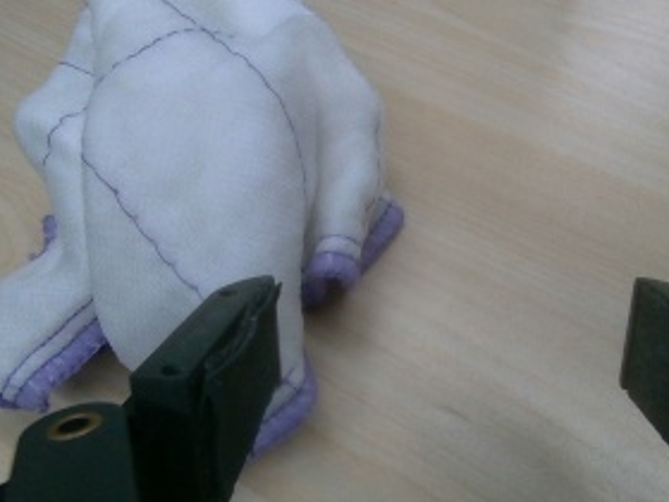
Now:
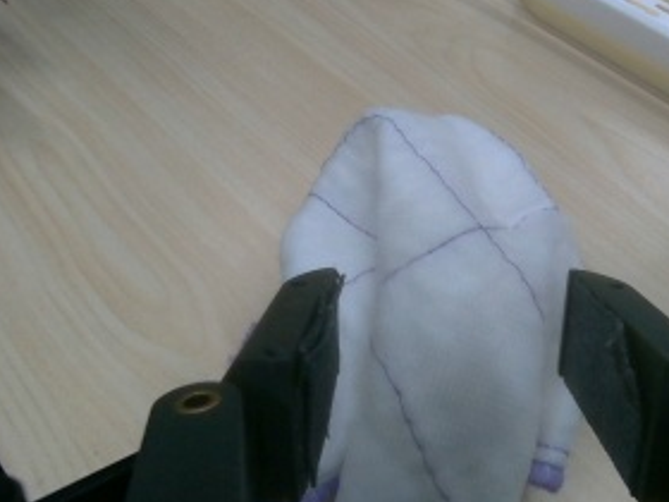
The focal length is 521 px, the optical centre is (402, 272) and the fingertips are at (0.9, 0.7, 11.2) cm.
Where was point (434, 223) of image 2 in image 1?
[140, 28]
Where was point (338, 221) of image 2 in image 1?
[76, 75]
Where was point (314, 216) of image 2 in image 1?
[57, 80]
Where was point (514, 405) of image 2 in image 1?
[254, 175]
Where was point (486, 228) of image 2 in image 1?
[212, 31]
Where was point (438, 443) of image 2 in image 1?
[169, 233]
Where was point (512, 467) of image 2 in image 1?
[262, 242]
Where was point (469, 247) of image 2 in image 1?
[181, 42]
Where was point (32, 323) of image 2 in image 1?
out of view
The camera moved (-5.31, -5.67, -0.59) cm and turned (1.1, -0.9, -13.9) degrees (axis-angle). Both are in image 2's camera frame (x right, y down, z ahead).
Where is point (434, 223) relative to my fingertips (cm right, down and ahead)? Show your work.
Match in image 1: (140, 28)
Lens distortion: small
Corrected for the turn = (140, 28) rotated by (-1.1, 0.9, 13.9) degrees = (216, -12)
Parallax in y = -12 - 223 = -235 px
Pixels from centre = -12 - 272 = -284 px
Depth = (focal length · move down - pixels from centre · move ahead) / parallax = (521 · (-5.67) - (-284) · (-0.59)) / (-235) = (-2954.07 - 167.56) / (-235) = -3121.63 / (-235) = 13.3 cm
Right of the camera = (x - centre x) · depth / focal length = (434 - 402) · 13.3 / 521 = 0.8 cm
Down from the camera = (y - centre y) · depth / focal length = (223 - 272) · 13.3 / 521 = -1.3 cm
From the fingertips = (right, down, depth) - fingertips = (0.8, -1.3, 13.3) - (0.9, 0.7, 11.2) = (-0.1, -2.0, 2.1) cm
Between the fingers? no
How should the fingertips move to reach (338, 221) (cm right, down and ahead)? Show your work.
Match in image 1: (76, 75)
Lens distortion: small
Corrected for the turn = (76, 75) rotated by (-1.1, 0.9, 13.9) degrees = (144, 18)
Parallax in y = 18 - 221 = -203 px
Pixels from centre = 18 - 272 = -254 px
Depth = (focal length · move down - pixels from centre · move ahead) / parallax = (521 · (-5.67) - (-254) · (-0.59)) / (-203) = (-2954.07 - 149.86) / (-203) = -3103.93 / (-203) = 15.3 cm
Right of the camera = (x - centre x) · depth / focal length = (338 - 402) · 15.3 / 521 = -1.9 cm
Down from the camera = (y - centre y) · depth / focal length = (221 - 272) · 15.3 / 521 = -1.5 cm
From the fingertips = (right, down, depth) - fingertips = (-1.9, -1.5, 15.3) - (0.9, 0.7, 11.2) = (-2.8, -2.2, 4.1) cm
Between the fingers? no
